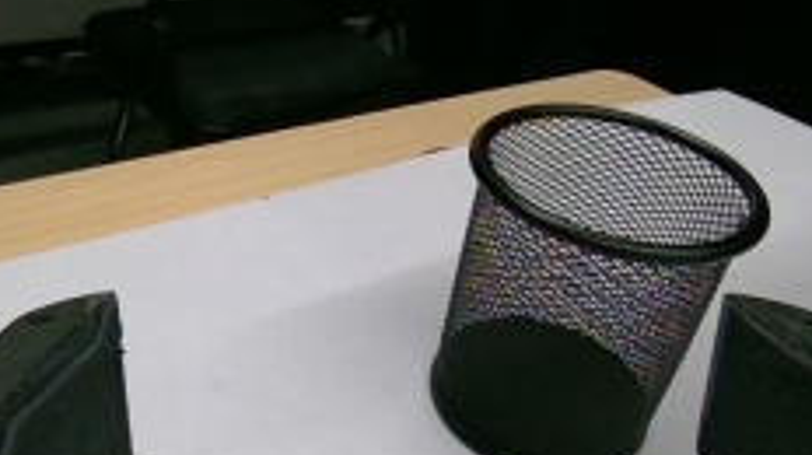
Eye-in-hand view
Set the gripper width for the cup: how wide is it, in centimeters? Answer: 7.8
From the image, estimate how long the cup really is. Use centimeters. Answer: 12.7
